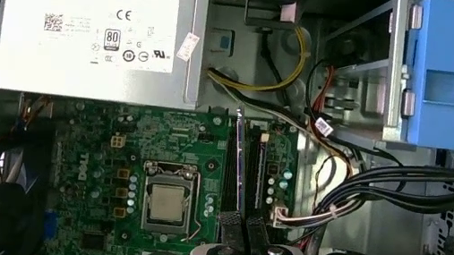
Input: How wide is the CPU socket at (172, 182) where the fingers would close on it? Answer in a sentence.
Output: The CPU socket at (172, 182) has a width of 0.048 metres.
